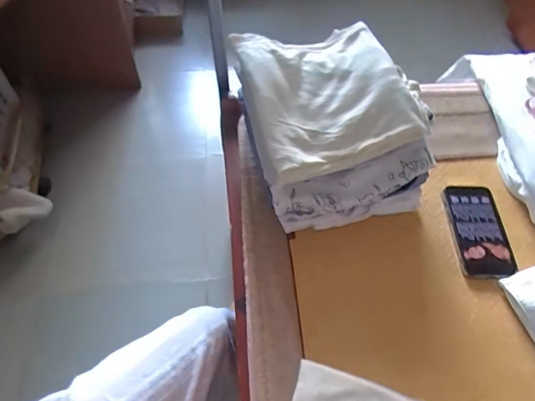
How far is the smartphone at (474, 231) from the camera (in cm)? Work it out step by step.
Edge pixels: (462, 186), (493, 278)
True size parallel to the image plane ≈ 14.2 cm
Size in pixels = √((493 − 462)² + (278 − 186)²) = 97 px
Focal length ≈ 420 px
Distance from the camera = focal length × true size ÷ size in pixels = 420 × 14.2 ÷ 97 = 61.5 cm
